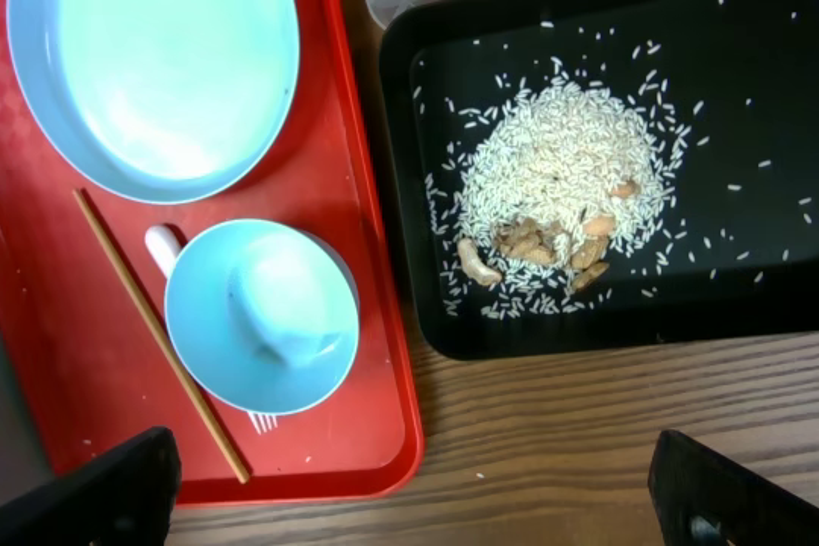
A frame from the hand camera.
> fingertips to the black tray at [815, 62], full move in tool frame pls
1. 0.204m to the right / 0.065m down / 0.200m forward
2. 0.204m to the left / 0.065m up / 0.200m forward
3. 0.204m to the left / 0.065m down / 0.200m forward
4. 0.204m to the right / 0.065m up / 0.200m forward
4.
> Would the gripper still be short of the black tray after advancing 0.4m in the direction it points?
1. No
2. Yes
1.
